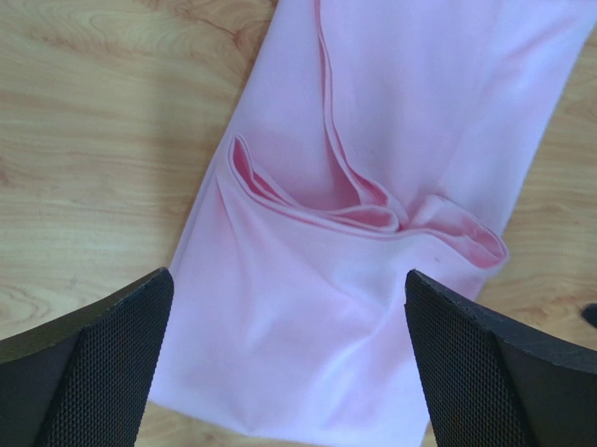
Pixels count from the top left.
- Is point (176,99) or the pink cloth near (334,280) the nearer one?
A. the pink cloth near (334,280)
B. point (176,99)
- B.
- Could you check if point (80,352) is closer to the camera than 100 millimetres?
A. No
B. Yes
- B.
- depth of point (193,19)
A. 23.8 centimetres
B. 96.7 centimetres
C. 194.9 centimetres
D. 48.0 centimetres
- A.
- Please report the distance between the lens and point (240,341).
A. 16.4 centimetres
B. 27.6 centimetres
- B.
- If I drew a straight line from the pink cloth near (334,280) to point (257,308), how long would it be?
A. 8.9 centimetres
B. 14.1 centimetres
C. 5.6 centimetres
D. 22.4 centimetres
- C.
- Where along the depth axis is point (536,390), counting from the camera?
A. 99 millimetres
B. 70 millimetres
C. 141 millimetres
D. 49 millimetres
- B.
